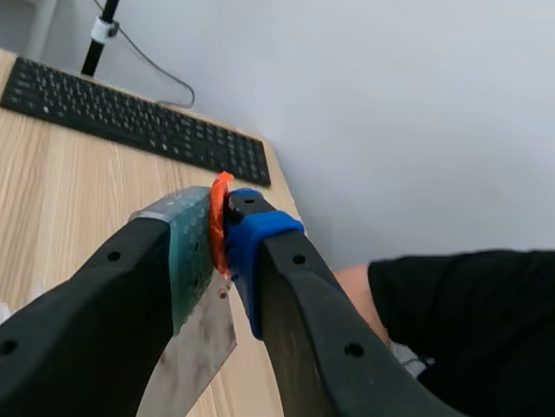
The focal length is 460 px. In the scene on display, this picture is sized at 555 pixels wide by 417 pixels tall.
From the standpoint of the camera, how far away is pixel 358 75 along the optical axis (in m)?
0.779

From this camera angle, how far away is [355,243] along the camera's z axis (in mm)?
903

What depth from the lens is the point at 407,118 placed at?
775 millimetres

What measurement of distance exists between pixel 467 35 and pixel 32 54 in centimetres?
89.3

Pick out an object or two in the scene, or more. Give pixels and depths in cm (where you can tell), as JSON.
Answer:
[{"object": "sheet", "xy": [191, 356]}, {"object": "keyboard", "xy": [136, 117], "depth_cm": 69.2}]

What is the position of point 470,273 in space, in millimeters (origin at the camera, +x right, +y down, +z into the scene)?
(221, 75, 532)

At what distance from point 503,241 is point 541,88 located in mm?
258

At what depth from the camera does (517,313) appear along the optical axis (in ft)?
1.610

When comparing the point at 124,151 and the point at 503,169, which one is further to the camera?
the point at 503,169

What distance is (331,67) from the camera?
0.791 metres

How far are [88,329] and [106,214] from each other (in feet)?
1.667

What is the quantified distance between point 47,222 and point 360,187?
0.546 meters

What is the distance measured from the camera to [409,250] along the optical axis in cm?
86.3

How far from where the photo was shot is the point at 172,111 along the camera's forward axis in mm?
751

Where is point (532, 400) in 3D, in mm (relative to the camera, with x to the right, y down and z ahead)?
(251, 189, 459)

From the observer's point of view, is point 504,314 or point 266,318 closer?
point 266,318

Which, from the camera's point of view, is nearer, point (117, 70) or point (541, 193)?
point (541, 193)

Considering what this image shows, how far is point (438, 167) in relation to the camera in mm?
785
